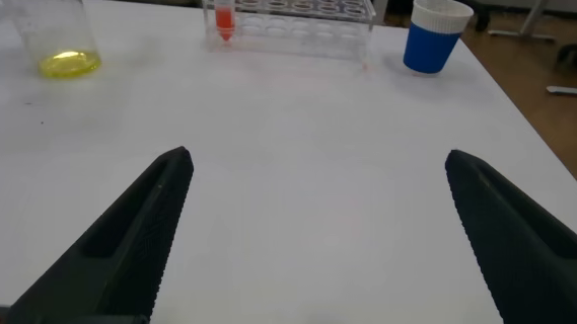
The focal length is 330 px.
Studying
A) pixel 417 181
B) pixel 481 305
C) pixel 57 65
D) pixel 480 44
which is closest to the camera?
pixel 481 305

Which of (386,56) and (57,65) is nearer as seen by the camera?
(57,65)

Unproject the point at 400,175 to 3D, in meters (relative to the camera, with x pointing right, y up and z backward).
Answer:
(0.111, -0.014, -0.326)

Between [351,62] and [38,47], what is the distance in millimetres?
404

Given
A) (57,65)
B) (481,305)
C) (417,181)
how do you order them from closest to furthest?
(481,305) → (417,181) → (57,65)

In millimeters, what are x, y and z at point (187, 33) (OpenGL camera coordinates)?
(-164, 207, -541)

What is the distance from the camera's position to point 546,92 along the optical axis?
202.0 centimetres

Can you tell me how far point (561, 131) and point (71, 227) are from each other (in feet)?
7.171

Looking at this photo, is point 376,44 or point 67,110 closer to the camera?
point 67,110

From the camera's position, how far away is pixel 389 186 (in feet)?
1.026

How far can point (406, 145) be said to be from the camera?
1.190 ft

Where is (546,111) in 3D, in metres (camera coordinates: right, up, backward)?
(1.477, 0.287, -1.851)

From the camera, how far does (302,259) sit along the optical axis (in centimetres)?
24.9

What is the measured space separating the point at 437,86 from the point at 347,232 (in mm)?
304

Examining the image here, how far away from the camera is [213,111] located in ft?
1.262

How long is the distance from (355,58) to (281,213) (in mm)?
323

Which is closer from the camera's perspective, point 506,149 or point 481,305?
point 481,305

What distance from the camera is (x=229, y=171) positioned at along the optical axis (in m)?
0.314

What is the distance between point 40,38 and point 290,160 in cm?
31.9

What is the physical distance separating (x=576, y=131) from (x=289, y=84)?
6.566 ft

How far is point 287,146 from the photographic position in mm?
348

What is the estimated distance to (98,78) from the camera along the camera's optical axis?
0.422 m

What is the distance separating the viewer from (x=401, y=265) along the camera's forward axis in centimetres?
25.0
